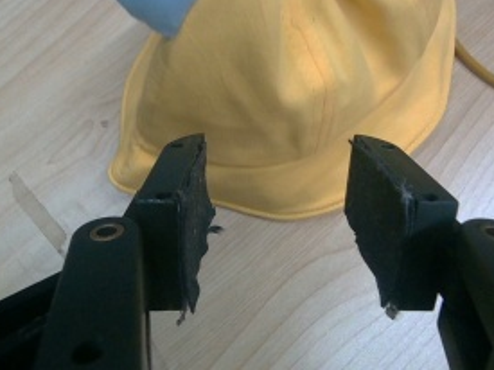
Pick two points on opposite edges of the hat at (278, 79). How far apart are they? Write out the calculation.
Actual size ≈ 19.6 cm
Edge pixels: (128, 79), (449, 79)
Size in pixels = 449 − 128 = 321 px
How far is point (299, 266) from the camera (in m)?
0.215
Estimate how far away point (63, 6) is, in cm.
27.0
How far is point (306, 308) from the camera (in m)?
0.209
